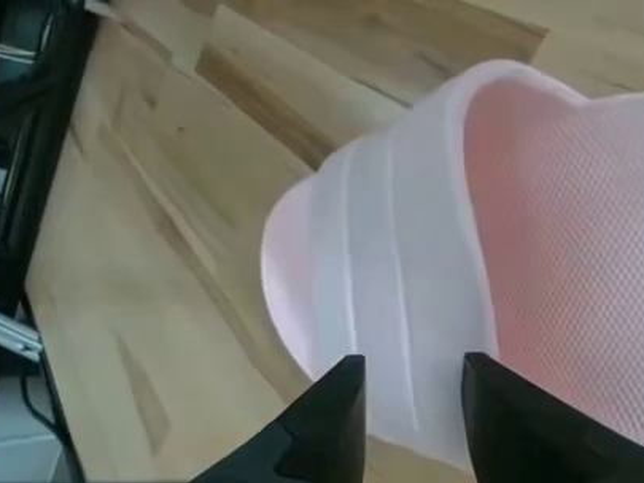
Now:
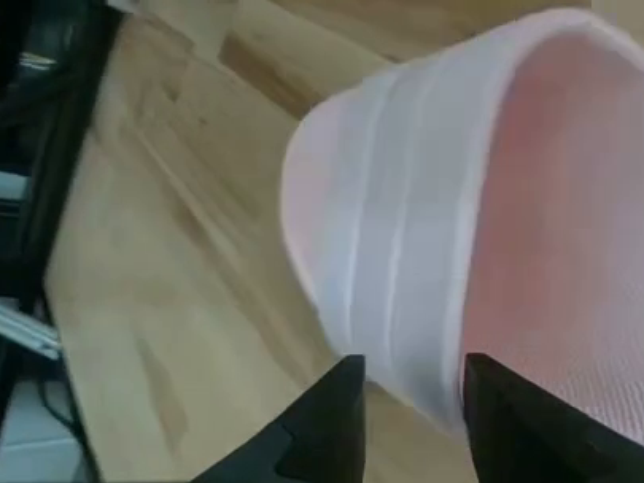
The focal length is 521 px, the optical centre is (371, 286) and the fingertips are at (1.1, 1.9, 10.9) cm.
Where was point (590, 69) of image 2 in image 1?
[530, 107]
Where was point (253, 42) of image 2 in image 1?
[229, 56]
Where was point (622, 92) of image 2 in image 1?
[561, 125]
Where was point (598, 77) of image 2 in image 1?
[538, 113]
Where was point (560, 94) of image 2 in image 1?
[512, 131]
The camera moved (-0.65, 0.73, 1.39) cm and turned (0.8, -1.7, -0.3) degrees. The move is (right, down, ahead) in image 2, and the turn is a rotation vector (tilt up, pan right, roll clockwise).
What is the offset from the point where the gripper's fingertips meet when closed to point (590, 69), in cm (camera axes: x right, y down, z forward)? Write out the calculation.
Same point in image 1: (530, 107)
Lens distortion: small
With the camera's turn undone = (530, 107) rotated by (-0.8, 1.7, 0.3) degrees = (547, 114)
Disparity in y = 114 - 69 = 45 px
Pixels from centre = 114 - 286 = -172 px
Depth = (focal length * move down - pixels from centre * move ahead) / disparity = (521 * 0.73 - (-172) * 1.39) / 45 = (380.33 - (-239.08)) / 45 = 619.41 / 45 = 13.8 cm
Right of the camera = (x - centre x) * depth / focal length = (590 - 371) * 13.8 / 521 = 5.8 cm
Down from the camera = (y - centre y) * depth / focal length = (69 - 286) * 13.8 / 521 = -5.7 cm
From the fingertips = (right, down, depth) - fingertips = (5.8, -5.7, 13.8) - (1.1, 1.9, 10.9) = (4.7, -7.6, 2.9) cm
If I closed now, would that point be between the fingertips? no
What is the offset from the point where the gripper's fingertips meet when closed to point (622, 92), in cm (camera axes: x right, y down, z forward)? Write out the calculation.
Same point in image 1: (561, 125)
Lens distortion: small
With the camera's turn undone = (561, 125) rotated by (-0.8, 1.7, 0.3) degrees = (579, 132)
Disparity in x = 579 - 622 = -43 px
Pixels from centre = 579 - 371 = 208 px
Depth = (focal length * move right - pixels from centre * move ahead) / disparity = (521 * (-0.65) - 208 * 1.39) / (-43) = (-338.65 - 289.12) / (-43) = -627.77 / (-43) = 14.6 cm
Right of the camera = (x - centre x) * depth / focal length = (622 - 371) * 14.6 / 521 = 7.0 cm
Down from the camera = (y - centre y) * depth / focal length = (92 - 286) * 14.6 / 521 = -5.4 cm
From the fingertips = (right, down, depth) - fingertips = (7.0, -5.4, 14.6) - (1.1, 1.9, 10.9) = (5.9, -7.3, 3.7) cm
If I closed now, would that point be between the fingertips? no
